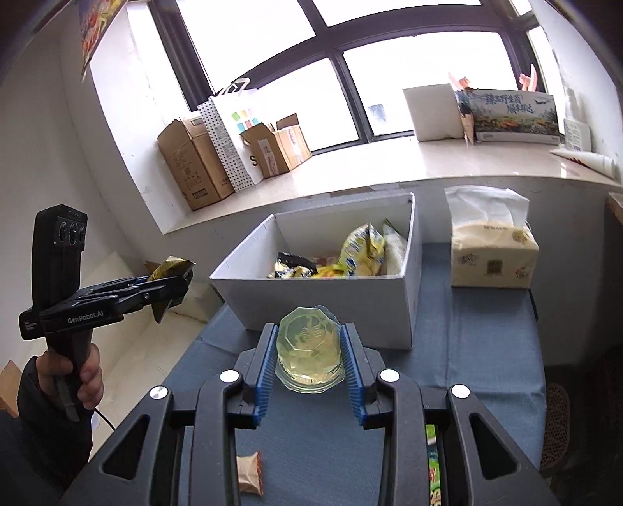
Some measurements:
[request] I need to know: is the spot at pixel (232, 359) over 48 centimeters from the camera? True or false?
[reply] False
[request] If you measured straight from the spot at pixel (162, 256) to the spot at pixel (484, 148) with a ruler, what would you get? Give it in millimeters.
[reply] 1291 millimeters
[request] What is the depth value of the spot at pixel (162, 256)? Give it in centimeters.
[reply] 100.5 centimeters
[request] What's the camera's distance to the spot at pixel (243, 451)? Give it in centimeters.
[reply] 22.3 centimeters
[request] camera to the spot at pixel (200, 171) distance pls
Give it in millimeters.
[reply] 802 millimeters
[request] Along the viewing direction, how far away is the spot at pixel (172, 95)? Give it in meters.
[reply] 0.824 meters
